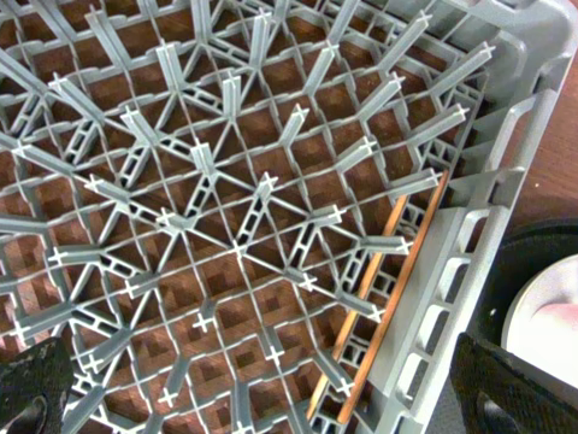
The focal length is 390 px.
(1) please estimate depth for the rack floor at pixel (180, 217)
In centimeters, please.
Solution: approx. 32.9 centimeters
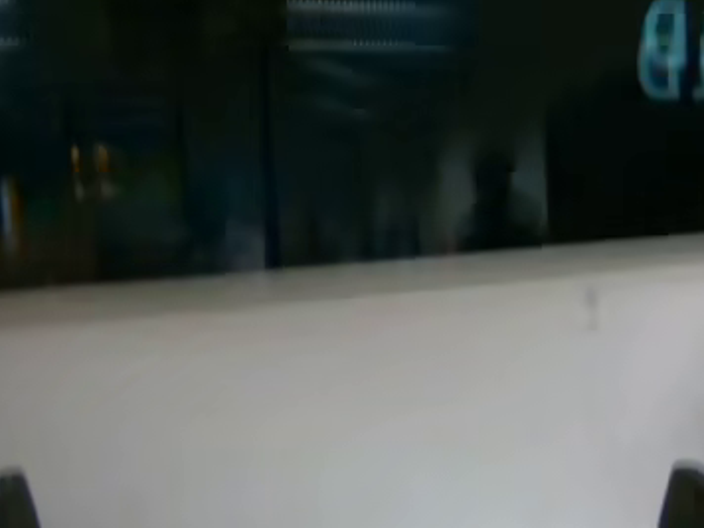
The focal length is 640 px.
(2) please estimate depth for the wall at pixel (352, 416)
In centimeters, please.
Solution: approx. 67.8 centimeters
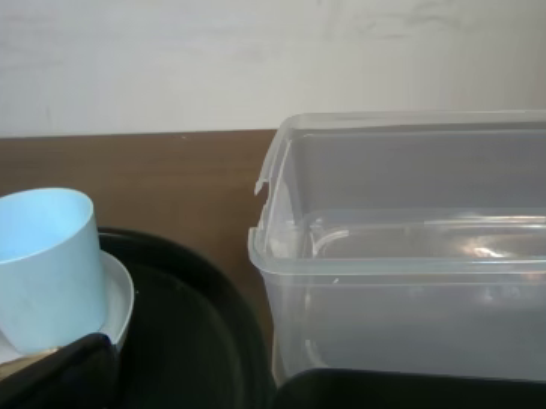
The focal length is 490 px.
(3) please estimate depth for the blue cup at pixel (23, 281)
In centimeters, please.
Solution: approx. 27.8 centimeters
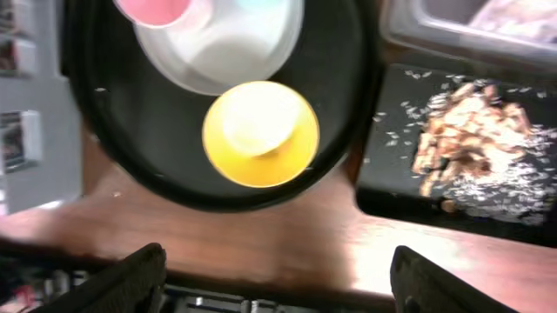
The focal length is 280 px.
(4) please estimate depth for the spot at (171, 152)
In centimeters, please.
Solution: approx. 36.8 centimeters
